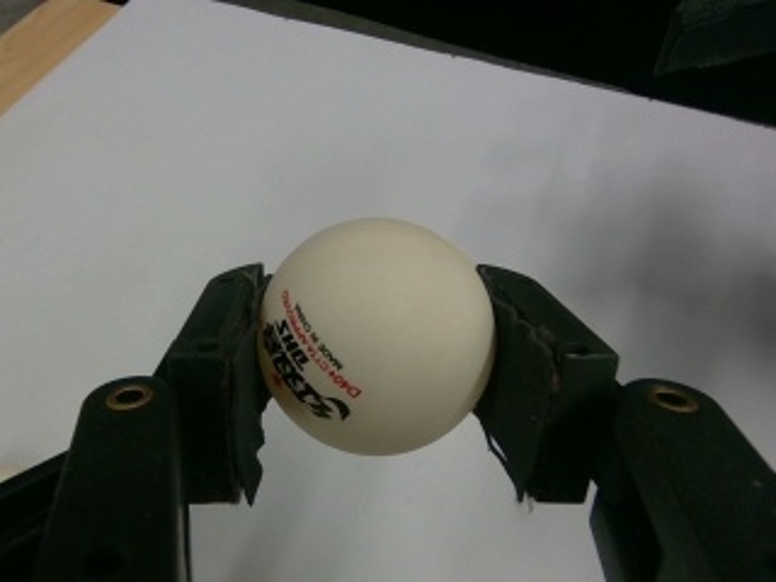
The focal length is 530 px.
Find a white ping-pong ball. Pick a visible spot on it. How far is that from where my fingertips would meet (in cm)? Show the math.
Where the fingertips would meet: at (368, 321), depth ≈ 11.2 cm
White ping-pong ball: at (374, 311), depth ≈ 7.6 cm
Ahead = object depth - fingertip depth = 7.6 - 11.2 = -3.6 cm
Right of the fingertips ≈ -0.2 cm
Down from the fingertips ≈ -0.4 cm
Total distance = √(ahead² + right² + down²) = √((-3.6)² + (-0.2)² + (-0.4)²) = 3.6 cm
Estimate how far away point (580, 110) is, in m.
0.32
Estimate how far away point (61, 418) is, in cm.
22.4
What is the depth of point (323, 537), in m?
0.20
